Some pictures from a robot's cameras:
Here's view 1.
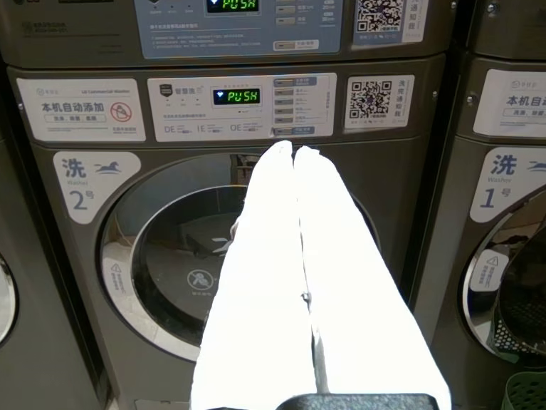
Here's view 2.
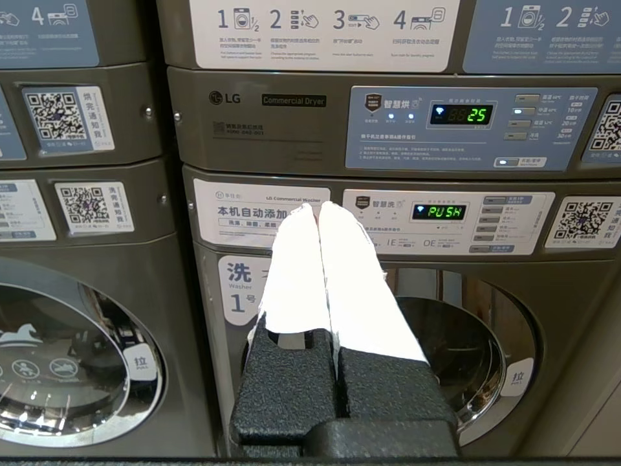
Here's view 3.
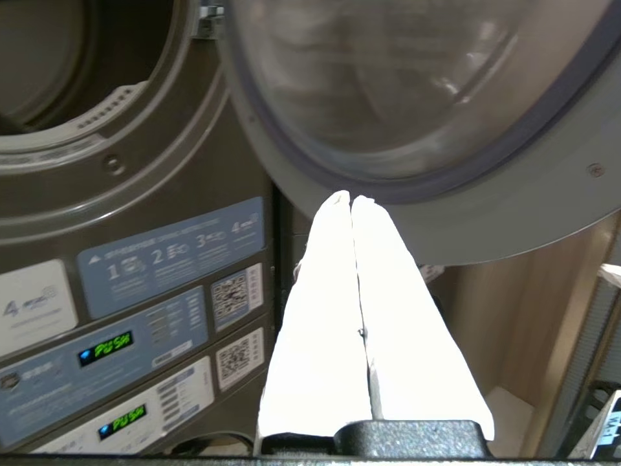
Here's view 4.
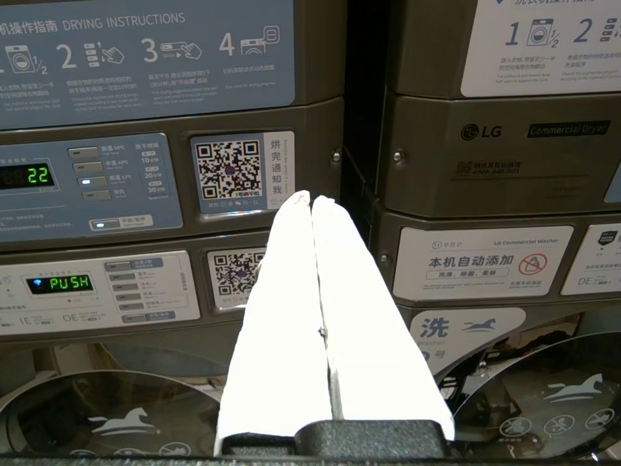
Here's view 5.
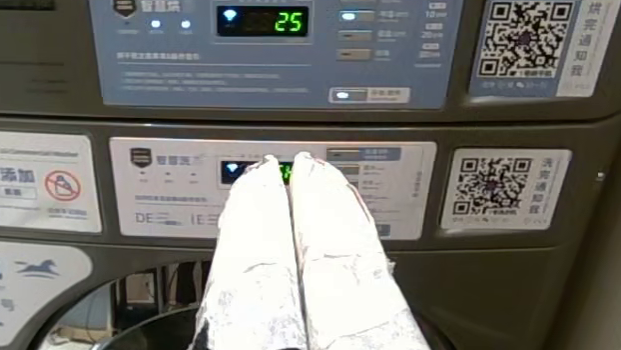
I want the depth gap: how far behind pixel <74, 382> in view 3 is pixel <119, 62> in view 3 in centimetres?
33.7 cm
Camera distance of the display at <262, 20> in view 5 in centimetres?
50.6 cm
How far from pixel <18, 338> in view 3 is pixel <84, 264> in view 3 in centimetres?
10.4 cm
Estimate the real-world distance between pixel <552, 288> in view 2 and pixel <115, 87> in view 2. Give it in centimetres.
70.4 cm
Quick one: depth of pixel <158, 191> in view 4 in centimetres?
41.6 cm
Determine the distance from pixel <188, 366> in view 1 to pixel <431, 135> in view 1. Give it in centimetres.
72.1 cm
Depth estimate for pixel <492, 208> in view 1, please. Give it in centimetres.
83.1 cm
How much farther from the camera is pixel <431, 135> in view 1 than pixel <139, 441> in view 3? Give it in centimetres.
18.6 cm
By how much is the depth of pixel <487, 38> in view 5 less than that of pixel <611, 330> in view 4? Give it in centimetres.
10.0 cm
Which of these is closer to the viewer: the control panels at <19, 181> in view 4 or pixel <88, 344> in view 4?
The control panels at <19, 181> in view 4
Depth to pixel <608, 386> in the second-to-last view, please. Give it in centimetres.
72.9 cm
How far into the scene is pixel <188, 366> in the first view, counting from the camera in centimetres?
108.0 cm
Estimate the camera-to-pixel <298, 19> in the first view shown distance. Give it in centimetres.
64.6 cm
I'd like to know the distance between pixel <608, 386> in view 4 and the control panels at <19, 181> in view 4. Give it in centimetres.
87.9 cm
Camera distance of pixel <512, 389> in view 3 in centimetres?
190.9 cm
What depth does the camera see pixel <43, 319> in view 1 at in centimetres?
102.1 cm
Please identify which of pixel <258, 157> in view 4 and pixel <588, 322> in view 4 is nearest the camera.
Pixel <258, 157> in view 4
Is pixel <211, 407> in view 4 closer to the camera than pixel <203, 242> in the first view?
Yes
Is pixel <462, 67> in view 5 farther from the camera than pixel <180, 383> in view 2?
No
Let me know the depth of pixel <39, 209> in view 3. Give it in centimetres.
46.0 cm
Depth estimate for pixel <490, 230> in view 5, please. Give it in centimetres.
64.1 cm
